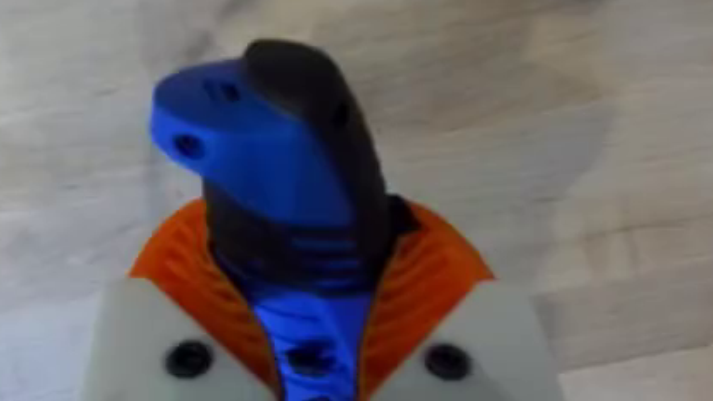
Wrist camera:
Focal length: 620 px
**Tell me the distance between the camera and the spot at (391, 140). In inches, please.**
Approximately 13.0 in

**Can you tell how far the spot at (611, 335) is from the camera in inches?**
Approximately 13.9 in

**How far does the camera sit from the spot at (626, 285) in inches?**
Approximately 13.8 in

